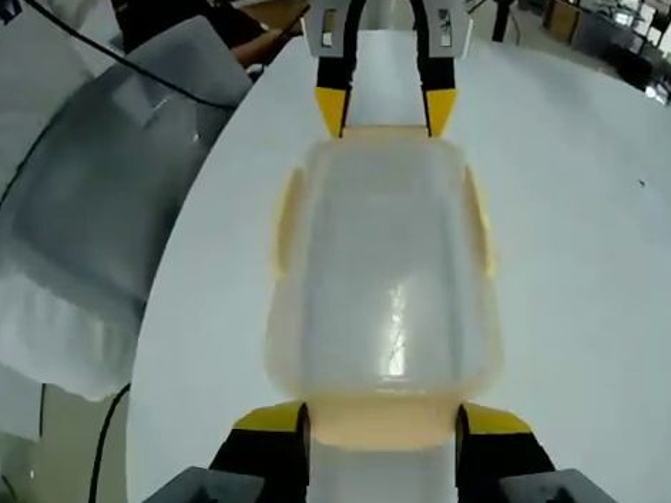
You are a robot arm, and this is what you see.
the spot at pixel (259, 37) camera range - 698 mm
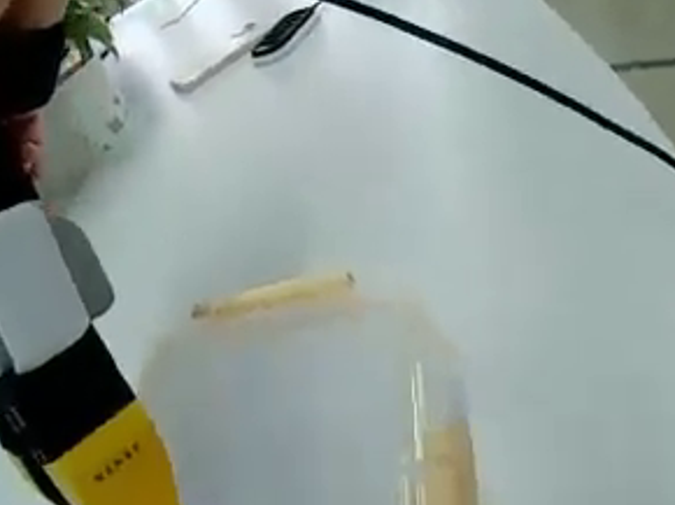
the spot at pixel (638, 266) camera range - 206 mm
